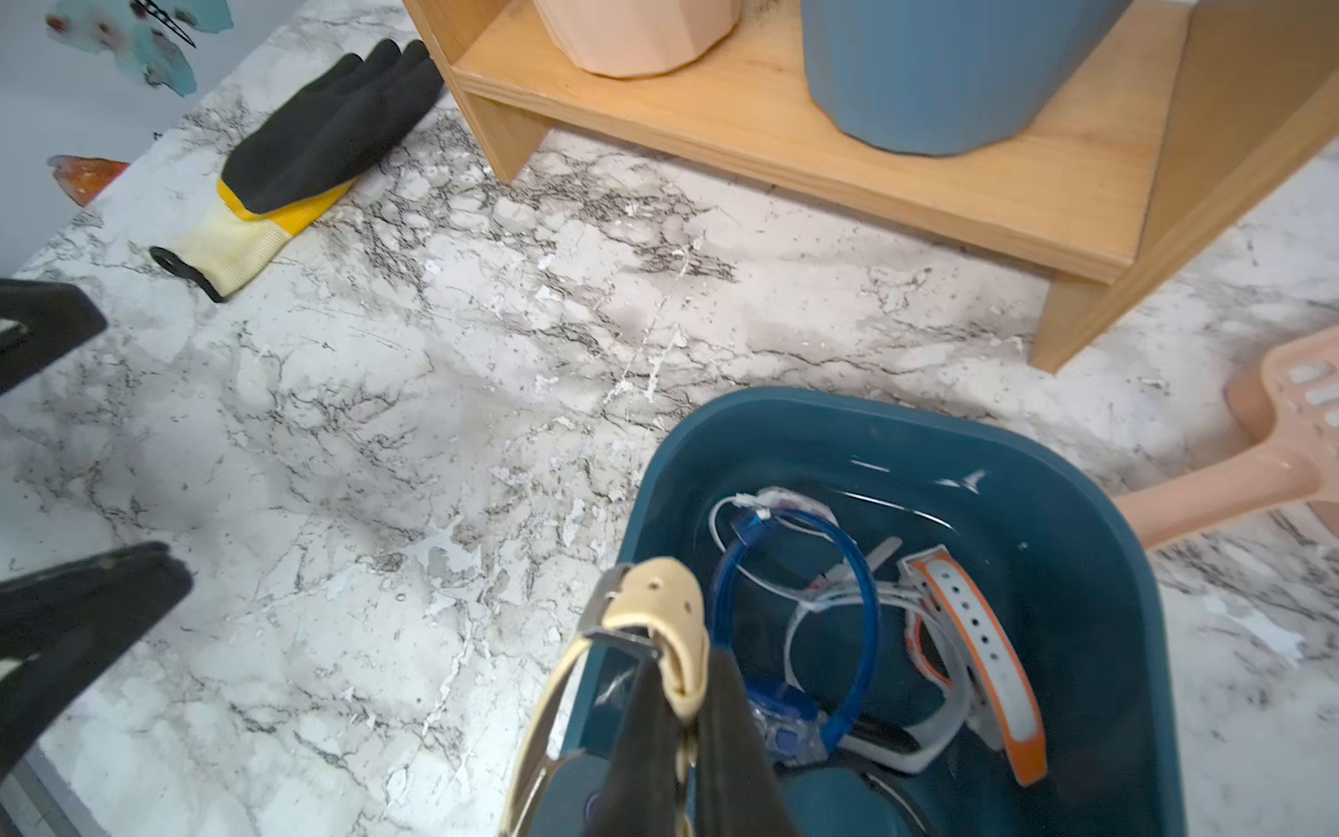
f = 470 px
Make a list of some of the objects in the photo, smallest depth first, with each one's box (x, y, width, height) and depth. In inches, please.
1. blue pot: [801, 0, 329, 156]; 6.5 in
2. dark teal plastic bin: [563, 389, 622, 448]; 6.6 in
3. white plastic band: [783, 582, 189, 192]; 6.9 in
4. blue plastic band: [707, 509, 173, 244]; 7.3 in
5. wooden shelf: [451, 0, 739, 282]; 7.3 in
6. black and yellow glove: [150, 40, 293, 262]; 13.3 in

